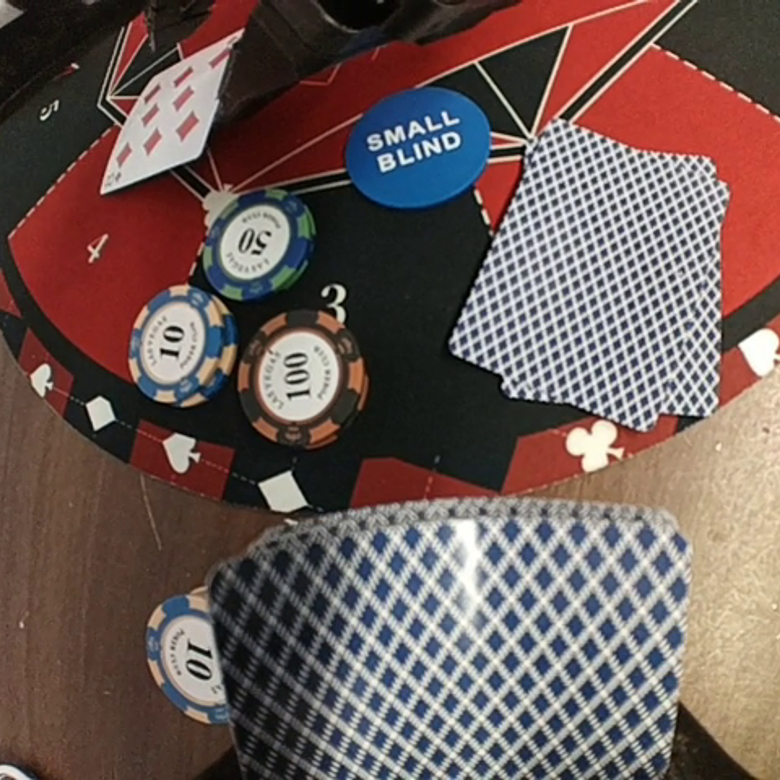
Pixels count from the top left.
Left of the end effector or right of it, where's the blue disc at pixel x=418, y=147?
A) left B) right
A
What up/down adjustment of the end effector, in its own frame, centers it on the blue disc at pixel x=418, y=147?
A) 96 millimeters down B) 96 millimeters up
B
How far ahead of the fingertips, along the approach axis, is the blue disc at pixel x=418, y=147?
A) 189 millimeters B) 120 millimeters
B
